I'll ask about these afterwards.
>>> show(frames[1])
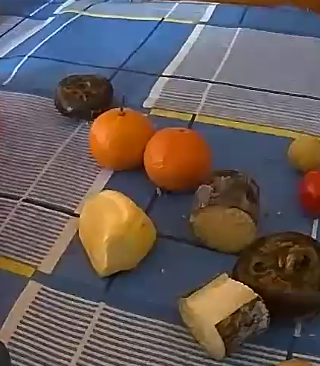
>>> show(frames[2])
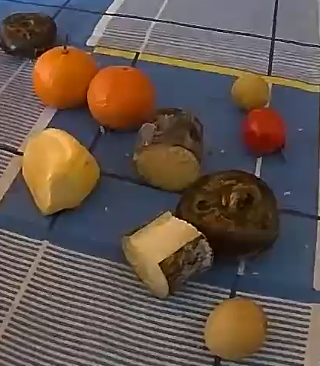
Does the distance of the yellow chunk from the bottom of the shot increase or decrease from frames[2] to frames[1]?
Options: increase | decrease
decrease
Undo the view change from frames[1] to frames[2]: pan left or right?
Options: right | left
left
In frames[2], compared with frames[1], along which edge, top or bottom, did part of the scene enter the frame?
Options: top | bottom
bottom
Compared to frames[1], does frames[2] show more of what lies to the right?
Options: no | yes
yes
